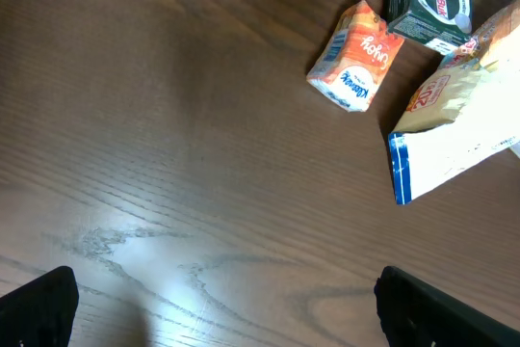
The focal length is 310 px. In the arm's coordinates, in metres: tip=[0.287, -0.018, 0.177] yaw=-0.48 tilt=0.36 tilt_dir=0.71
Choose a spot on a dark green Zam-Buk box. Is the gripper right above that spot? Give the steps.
Dark green Zam-Buk box: pixel (431, 22)
Going straight down, the gripper lands at: (193, 187)
Gap right in the image: about 0.181 m
Gap up in the image: about 0.134 m
Image right, in the arm's axes = (cos(yaw), sin(yaw)) = (cos(-0.48), sin(-0.48)) = (0.887, -0.462)
Image up, in the arm's axes = (-sin(yaw), cos(yaw)) = (0.462, 0.887)
Move = gap right * image right + gap up * image up = 0.181 * (0.887, -0.462) + 0.134 * (0.462, 0.887) = (0.222, 0.035) m
Goal = tip + move = (0.287, -0.018) + (0.222, 0.035) = (0.509, 0.017) m
Distance to move = sqrt(0.222^2 + 0.035^2) = 0.225 m
Lined up (within 0.02 m)? 0.225 >= 0.02, so no
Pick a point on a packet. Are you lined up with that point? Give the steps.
Packet: pixel (347, 75)
Going straight down, the gripper lands at: (193, 187)
Gap right in the image: about 0.119 m
Gap up in the image: about 0.094 m
Image right, in the arm's axes = (cos(yaw), sin(yaw)) = (cos(-0.48), sin(-0.48)) = (0.887, -0.462)
Image up, in the arm's axes = (-sin(yaw), cos(yaw)) = (0.462, 0.887)
Move = gap right * image right + gap up * image up = 0.119 * (0.887, -0.462) + 0.094 * (0.462, 0.887) = (0.149, 0.028) m
Goal = tip + move = (0.287, -0.018) + (0.149, 0.028) = (0.436, 0.010) m
Distance to move = sqrt(0.149^2 + 0.028^2) = 0.152 m
Lined up (within 0.02 m)? 0.152 >= 0.02, so no
